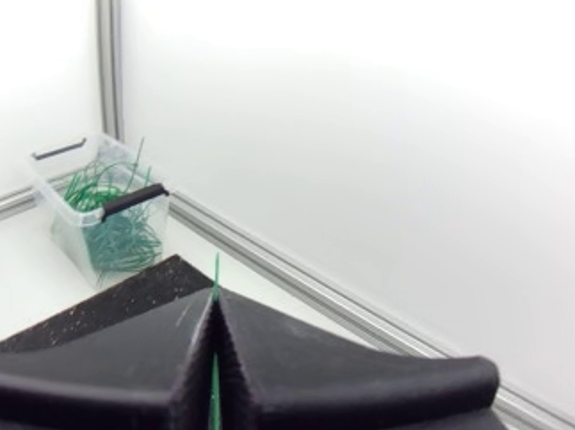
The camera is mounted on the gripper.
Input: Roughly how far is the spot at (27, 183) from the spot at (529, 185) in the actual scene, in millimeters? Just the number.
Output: 946
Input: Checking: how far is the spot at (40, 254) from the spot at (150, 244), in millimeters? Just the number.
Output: 232
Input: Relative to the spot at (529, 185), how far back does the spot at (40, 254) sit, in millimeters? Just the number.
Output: 231
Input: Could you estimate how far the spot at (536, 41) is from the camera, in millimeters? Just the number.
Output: 356
